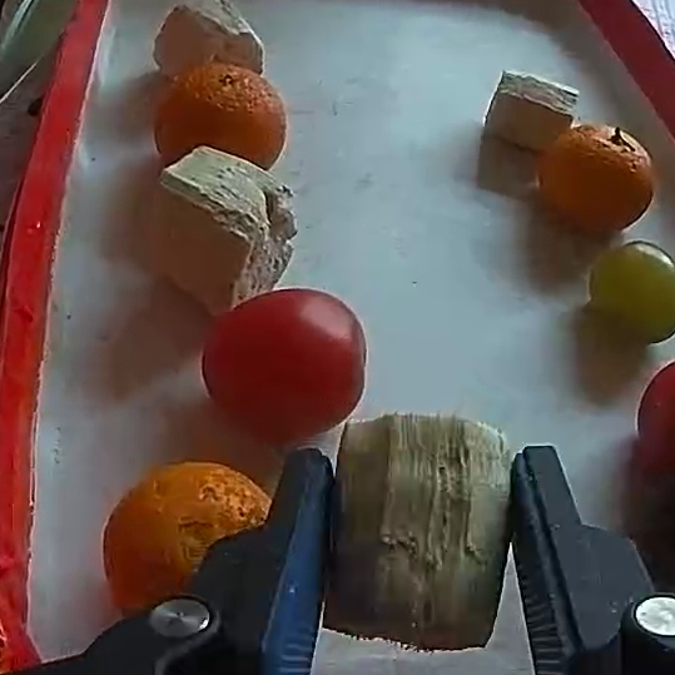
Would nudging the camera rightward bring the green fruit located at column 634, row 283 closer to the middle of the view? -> yes
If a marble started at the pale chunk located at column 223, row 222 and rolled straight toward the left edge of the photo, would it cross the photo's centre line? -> no
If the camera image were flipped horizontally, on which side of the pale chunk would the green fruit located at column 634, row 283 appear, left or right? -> left
